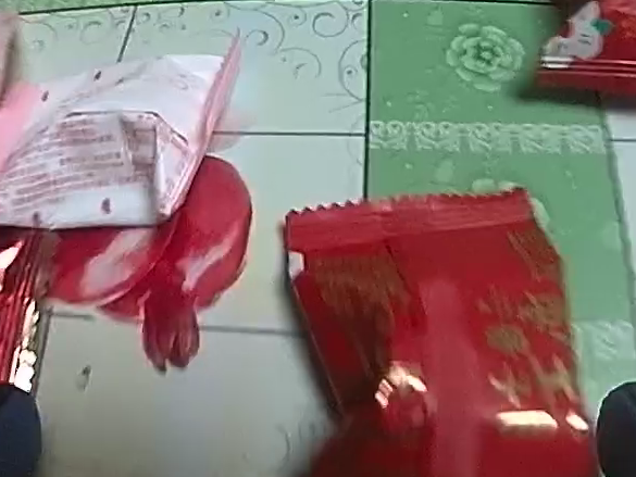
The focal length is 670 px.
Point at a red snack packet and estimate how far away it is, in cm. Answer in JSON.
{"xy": [433, 306], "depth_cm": 11.1}
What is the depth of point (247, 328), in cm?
13.3
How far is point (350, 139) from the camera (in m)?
0.15
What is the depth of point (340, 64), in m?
0.17
